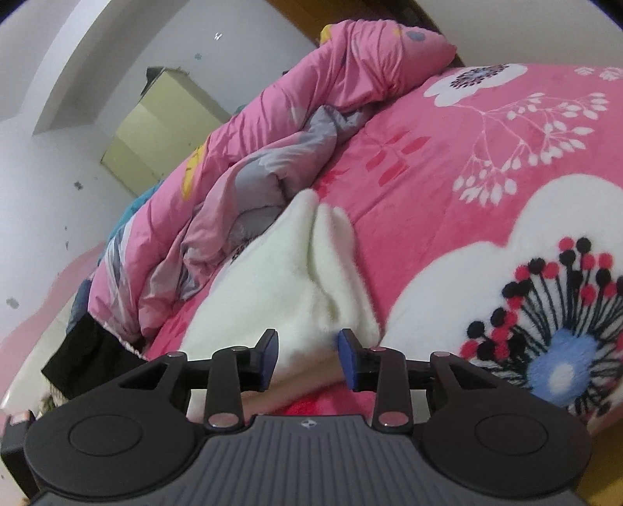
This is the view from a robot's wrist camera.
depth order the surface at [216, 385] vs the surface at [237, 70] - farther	the surface at [237, 70]
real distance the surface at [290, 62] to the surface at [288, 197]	2.16 m
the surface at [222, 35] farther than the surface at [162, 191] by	1.20 m
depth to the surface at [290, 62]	2.04 m
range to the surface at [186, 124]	1.95 m
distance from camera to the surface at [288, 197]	0.60 m
